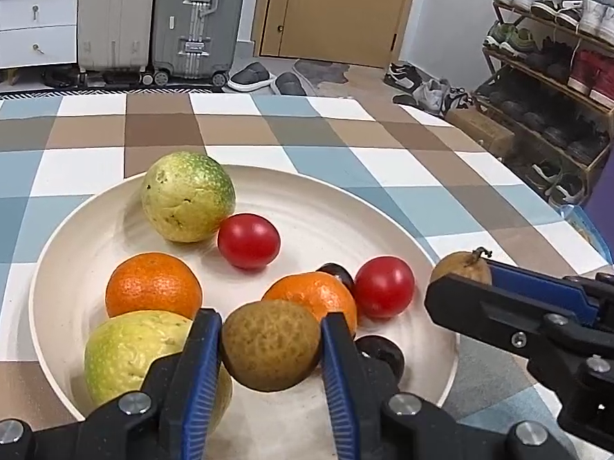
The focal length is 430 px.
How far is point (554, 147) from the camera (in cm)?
125.8
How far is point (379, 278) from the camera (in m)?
0.20
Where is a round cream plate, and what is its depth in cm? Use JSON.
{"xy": [272, 442], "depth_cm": 14.8}
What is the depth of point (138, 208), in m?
0.23
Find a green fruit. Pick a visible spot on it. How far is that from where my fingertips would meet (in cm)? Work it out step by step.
Where the fingertips would meet: pixel (269, 323), depth ~ 13.1 cm
Green fruit: pixel (187, 195), depth ~ 20.6 cm
Forward = object depth - fingertip depth = 20.6 - 13.1 = 7.5 cm
Right of the fingertips ~ -4.0 cm
Down from the fingertips ~ -4.3 cm
Straight-line distance = sqrt(forward**2 + right**2 + down**2) = sqrt(7.5**2 + (-4.0)**2 + (-4.3)**2) = 9.5 cm
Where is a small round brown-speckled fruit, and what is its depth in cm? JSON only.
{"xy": [268, 339], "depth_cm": 10.7}
